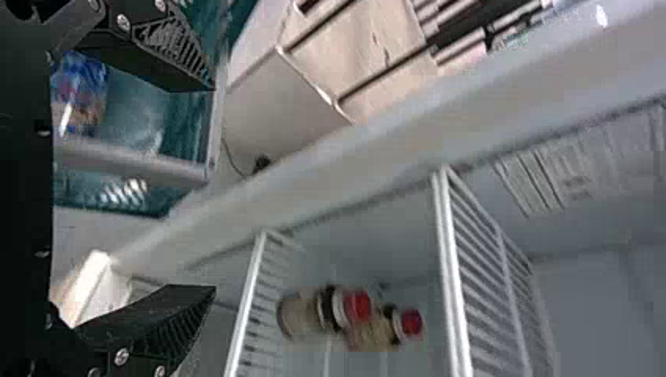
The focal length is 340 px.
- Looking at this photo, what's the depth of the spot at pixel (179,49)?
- 15.0 cm
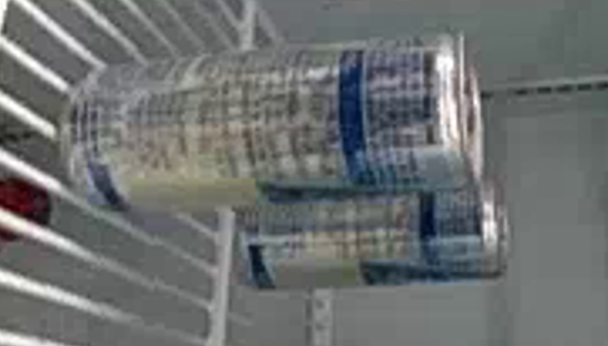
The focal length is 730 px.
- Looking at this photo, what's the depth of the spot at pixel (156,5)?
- 33.2 cm
